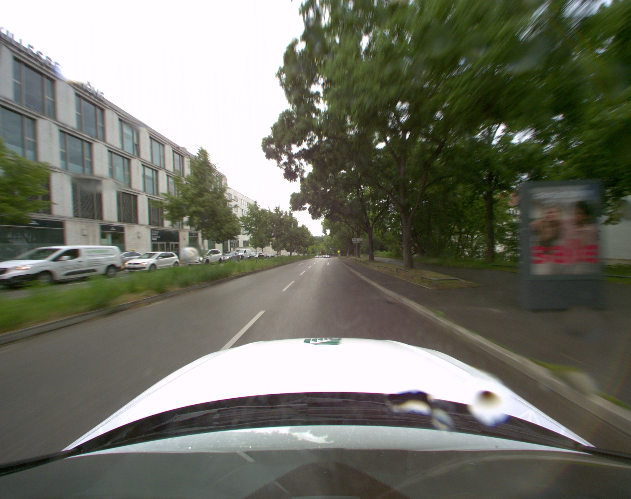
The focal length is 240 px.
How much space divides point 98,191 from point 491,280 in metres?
32.5

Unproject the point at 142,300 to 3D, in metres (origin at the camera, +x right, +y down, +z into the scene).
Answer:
(-5.31, 1.55, 7.07)

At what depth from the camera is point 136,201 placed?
27.7m

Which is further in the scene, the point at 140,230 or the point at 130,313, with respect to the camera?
the point at 140,230

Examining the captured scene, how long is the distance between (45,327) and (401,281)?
33.3 ft

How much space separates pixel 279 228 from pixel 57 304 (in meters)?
24.7

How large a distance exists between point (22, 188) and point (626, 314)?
859 inches

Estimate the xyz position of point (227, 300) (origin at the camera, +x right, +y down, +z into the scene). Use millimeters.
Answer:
(-2855, 1609, 7320)

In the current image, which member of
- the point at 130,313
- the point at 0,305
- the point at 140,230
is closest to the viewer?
the point at 0,305

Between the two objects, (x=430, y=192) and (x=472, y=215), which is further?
(x=430, y=192)

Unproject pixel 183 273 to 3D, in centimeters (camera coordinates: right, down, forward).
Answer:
(-550, 102, 954)

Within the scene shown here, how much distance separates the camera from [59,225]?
64.3ft

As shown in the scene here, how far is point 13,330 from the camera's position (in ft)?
14.1

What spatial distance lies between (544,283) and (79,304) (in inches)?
397

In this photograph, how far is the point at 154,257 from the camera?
16.9 metres

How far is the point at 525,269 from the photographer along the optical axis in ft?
15.5

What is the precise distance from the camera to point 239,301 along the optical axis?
7276 millimetres

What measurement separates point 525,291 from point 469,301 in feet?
4.11

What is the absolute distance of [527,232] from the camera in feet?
15.5

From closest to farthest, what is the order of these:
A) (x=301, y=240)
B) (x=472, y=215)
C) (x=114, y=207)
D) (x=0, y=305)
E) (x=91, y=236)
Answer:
(x=0, y=305) → (x=472, y=215) → (x=91, y=236) → (x=114, y=207) → (x=301, y=240)

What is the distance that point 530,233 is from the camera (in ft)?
15.4

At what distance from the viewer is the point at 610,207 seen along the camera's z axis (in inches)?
621
